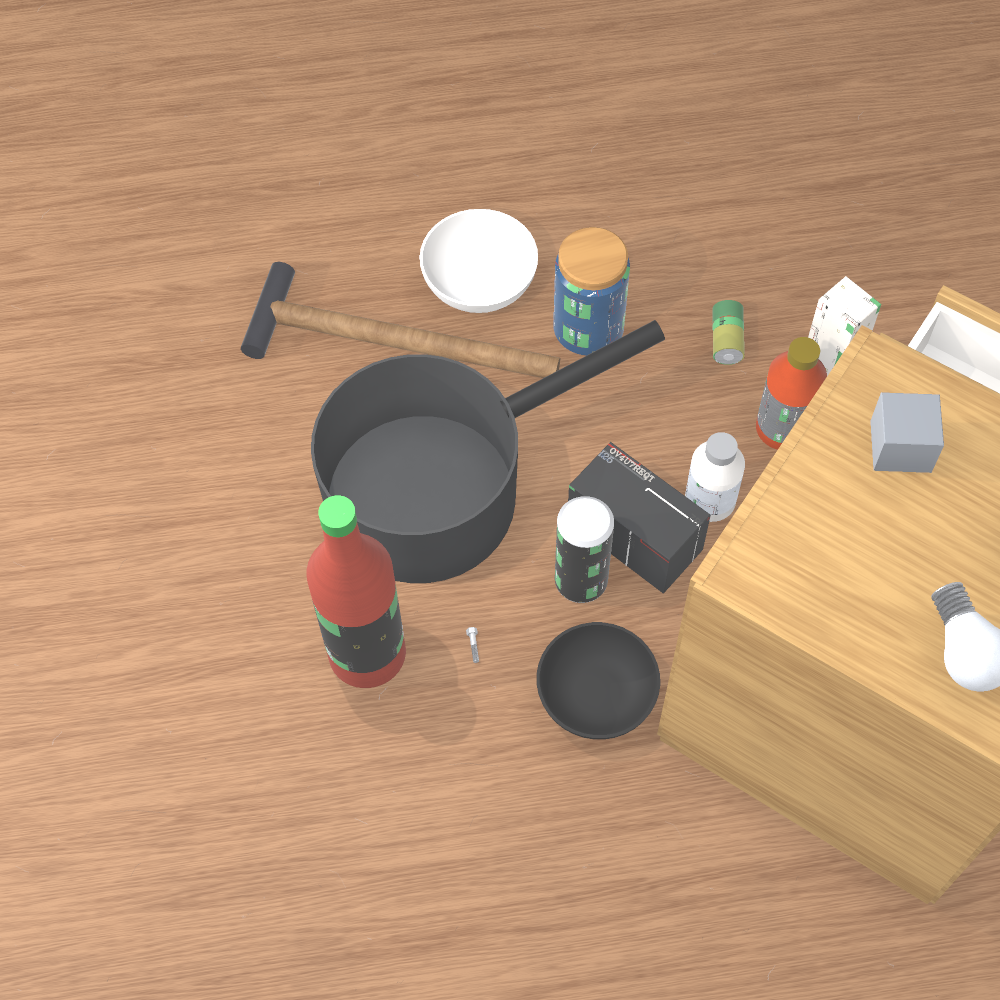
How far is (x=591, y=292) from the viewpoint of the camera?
167.5 centimetres

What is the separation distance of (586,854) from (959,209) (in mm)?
851

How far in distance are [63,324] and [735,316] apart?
2.377 feet

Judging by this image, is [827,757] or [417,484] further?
[417,484]

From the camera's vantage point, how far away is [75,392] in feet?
5.798

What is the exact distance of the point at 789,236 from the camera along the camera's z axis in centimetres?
185.0

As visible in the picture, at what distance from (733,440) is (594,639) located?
234mm

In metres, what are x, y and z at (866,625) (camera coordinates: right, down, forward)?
(0.276, 0.094, 1.253)

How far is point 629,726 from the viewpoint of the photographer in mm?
1567

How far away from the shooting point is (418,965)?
4.880 ft

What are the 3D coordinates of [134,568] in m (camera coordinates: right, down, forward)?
(-0.367, 0.069, 1.671)

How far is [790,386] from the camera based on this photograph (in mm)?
1628

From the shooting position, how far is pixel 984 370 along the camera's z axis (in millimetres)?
1649

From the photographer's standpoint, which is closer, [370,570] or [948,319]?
[370,570]

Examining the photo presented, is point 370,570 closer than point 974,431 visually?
No

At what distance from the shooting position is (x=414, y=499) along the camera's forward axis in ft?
5.575

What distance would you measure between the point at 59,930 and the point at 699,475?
28.81 inches
